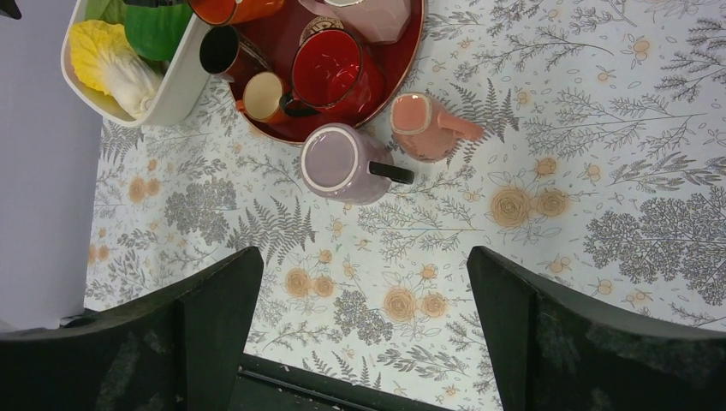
[request] If the arm jogs its gripper a bit to the right in the camera image, does that move it toward or away from the pink cup?
[reply] toward
[request] Would a small rightward step of the gripper, as seen by the wrist camera, shrink its side-to-side gap to the pink cup?
[reply] yes
